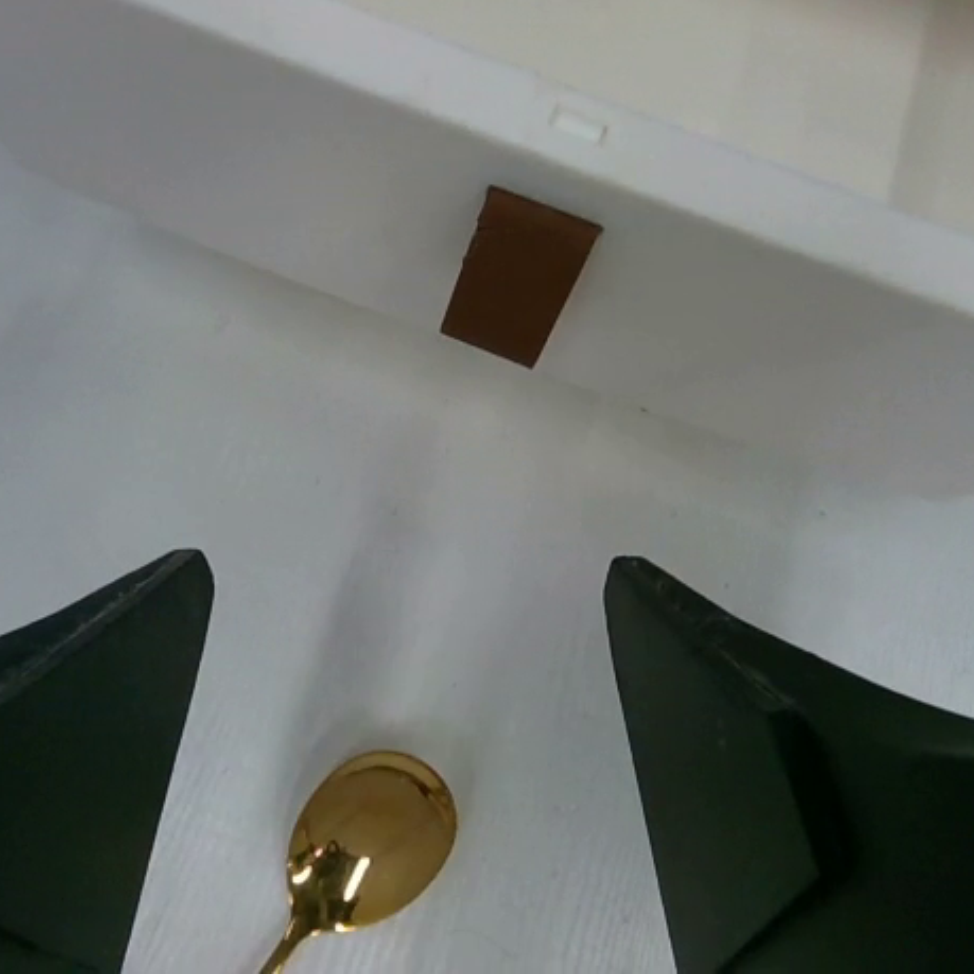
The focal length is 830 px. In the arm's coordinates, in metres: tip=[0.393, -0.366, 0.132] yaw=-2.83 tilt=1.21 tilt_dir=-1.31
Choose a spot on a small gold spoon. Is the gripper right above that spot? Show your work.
Small gold spoon: at (372, 837)
Going straight down, the gripper lands at: (373, 644)
Gap right in the image: about 0.000 m
Gap up in the image: about -0.052 m
Image right, in the arm's axes = (cos(yaw), sin(yaw)) = (cos(-2.83), sin(-2.83)) = (-0.952, -0.307)
Image up, in the arm's axes = (-sin(yaw), cos(yaw)) = (0.307, -0.952)
Move = gap right * image right + gap up * image up = 0.000 * (-0.952, -0.307) + (-0.052) * (0.307, -0.952) = (-0.016, 0.050) m
Target = tip + move = (0.393, -0.366) + (-0.016, 0.050) = (0.377, -0.316) m
Length of the move = sqrt((-0.016)^2 + 0.050^2) = 0.052 m
Lined up (within 0.02 m)? 0.052 >= 0.02, so no
